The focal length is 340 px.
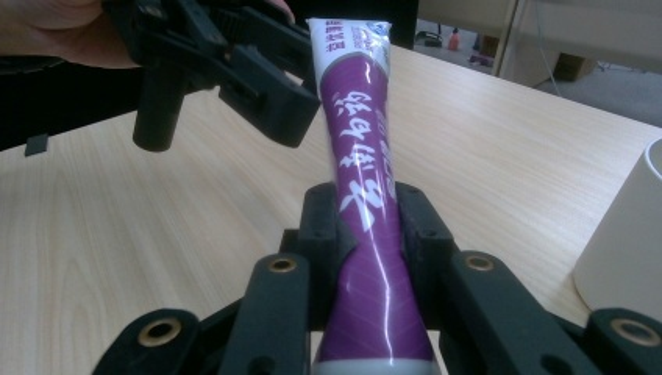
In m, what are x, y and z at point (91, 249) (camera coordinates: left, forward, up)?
(0.188, 0.264, -0.048)

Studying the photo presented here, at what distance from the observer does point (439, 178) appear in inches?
12.15

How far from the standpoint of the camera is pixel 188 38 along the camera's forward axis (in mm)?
137

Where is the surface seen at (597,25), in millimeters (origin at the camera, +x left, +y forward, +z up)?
(-979, 1237, 594)

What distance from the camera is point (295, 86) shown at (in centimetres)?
11.1

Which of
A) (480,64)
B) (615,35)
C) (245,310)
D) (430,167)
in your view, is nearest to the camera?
(245,310)

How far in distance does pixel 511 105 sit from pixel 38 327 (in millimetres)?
488

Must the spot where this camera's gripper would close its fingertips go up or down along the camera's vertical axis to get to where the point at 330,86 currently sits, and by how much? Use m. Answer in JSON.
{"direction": "up", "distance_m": 0.038}

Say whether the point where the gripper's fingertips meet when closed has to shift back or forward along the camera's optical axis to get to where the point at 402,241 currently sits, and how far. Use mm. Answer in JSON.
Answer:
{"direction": "back", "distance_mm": 30}

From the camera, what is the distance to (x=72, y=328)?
214 millimetres

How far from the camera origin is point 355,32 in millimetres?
122

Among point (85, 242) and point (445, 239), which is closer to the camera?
point (445, 239)

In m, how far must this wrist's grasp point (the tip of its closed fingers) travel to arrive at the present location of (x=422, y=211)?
0.031

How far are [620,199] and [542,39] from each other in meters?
1.545

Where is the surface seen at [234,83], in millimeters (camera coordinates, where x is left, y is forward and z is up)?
(37, 133, 41)

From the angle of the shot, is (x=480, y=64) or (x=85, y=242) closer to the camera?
(x=85, y=242)

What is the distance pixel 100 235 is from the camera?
276 mm

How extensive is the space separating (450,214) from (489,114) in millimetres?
184

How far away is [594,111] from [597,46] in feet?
3.954

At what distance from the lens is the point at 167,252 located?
258mm

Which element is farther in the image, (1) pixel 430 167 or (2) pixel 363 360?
(1) pixel 430 167

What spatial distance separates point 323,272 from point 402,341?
21mm

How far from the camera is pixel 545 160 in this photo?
1.058 feet

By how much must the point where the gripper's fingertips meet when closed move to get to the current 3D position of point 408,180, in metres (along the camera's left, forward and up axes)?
(-0.062, 0.196, 0.013)

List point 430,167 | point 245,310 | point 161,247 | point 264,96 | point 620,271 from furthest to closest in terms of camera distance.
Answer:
point 430,167
point 161,247
point 620,271
point 264,96
point 245,310

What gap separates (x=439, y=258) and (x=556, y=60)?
218.6cm

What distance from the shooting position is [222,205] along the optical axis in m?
0.296
